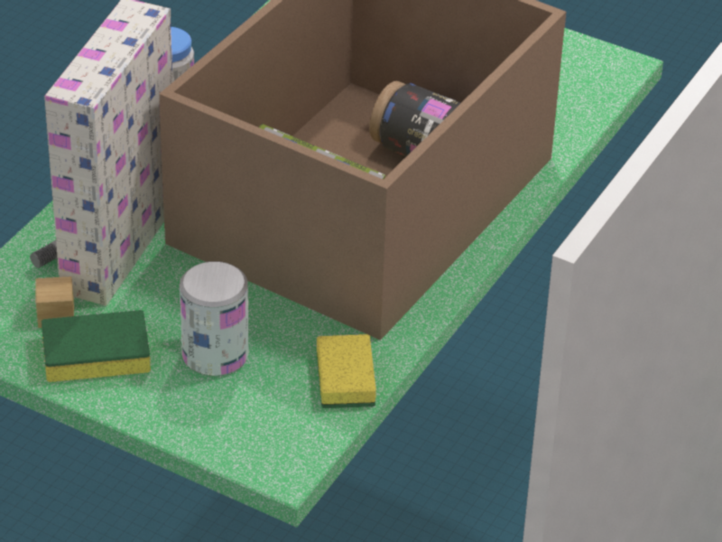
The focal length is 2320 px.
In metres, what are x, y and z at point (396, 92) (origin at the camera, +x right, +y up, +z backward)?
(0.043, 0.217, -2.825)

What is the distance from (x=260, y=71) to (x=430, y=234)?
0.31 meters

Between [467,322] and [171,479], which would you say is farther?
[467,322]

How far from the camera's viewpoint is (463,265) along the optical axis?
2719 millimetres

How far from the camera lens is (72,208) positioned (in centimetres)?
256.9

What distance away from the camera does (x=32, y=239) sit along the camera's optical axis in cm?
273.4

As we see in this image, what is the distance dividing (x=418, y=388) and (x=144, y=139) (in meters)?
1.33

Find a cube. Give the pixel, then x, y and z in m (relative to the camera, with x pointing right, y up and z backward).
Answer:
[54,298], at (-0.343, -0.031, -2.596)

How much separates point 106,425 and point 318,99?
602 mm

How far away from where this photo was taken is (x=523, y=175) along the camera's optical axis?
9.235 ft

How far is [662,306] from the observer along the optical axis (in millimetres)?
2331

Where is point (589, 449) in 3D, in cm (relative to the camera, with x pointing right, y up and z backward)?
(22.4, -17.5, -227.1)

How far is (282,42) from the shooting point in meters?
2.77

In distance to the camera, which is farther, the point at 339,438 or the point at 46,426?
the point at 46,426

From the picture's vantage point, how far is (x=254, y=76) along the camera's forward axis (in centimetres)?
274.7

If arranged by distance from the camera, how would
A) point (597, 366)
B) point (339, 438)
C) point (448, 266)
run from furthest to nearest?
point (448, 266), point (339, 438), point (597, 366)

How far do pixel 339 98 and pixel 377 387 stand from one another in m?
0.53

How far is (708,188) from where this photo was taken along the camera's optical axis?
2.33 m
